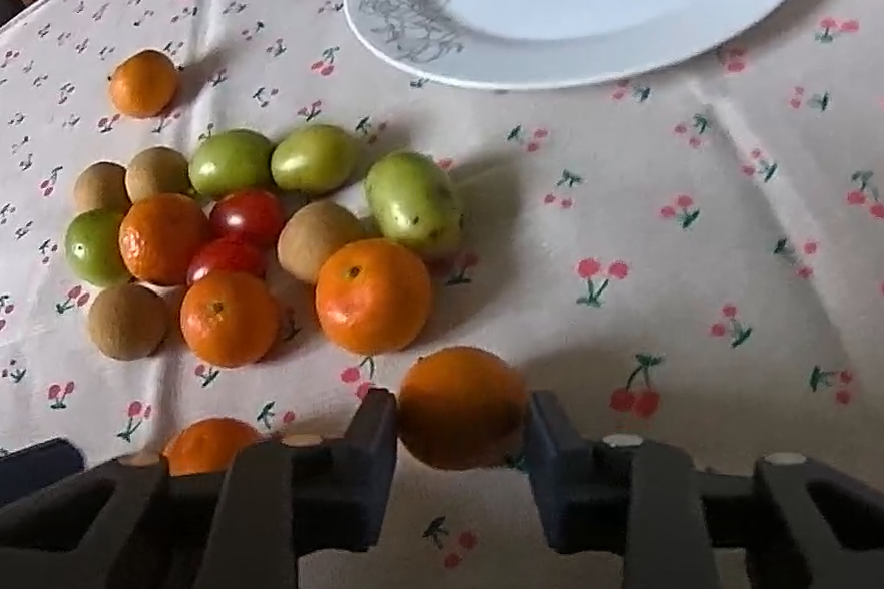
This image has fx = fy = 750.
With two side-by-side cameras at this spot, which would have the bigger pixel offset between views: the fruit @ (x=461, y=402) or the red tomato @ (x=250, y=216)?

the fruit

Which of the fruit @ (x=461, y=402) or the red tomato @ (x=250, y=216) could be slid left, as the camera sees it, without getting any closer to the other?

the red tomato

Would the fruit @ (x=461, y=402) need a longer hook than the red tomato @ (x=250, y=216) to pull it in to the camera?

no

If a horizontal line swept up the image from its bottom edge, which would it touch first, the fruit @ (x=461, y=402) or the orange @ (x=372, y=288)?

the fruit

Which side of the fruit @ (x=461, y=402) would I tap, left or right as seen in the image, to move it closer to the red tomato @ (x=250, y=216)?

right

